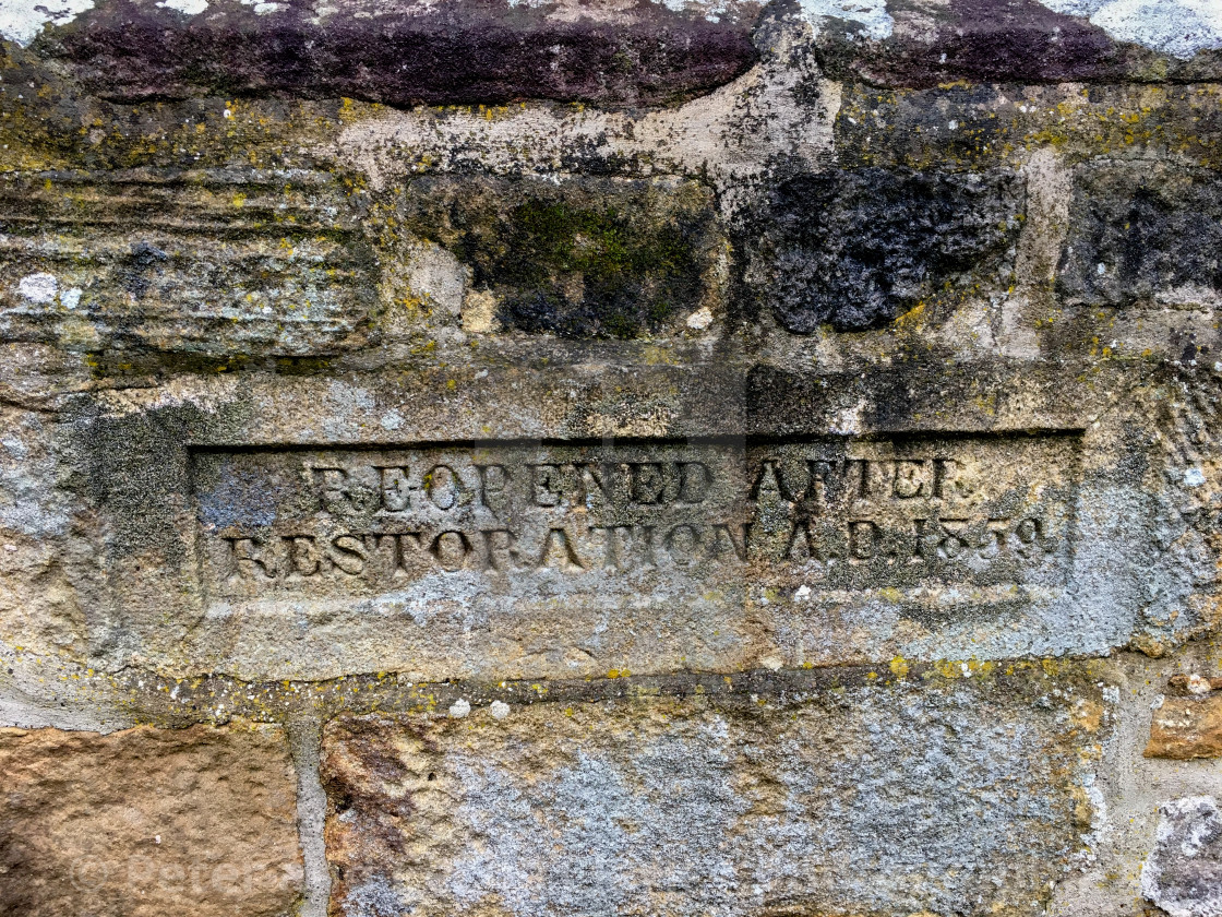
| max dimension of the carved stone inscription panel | 68.7 cm. |
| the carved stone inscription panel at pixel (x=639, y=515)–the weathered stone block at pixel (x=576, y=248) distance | 21.4 cm. |
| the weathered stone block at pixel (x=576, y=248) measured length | 22.7 cm. |
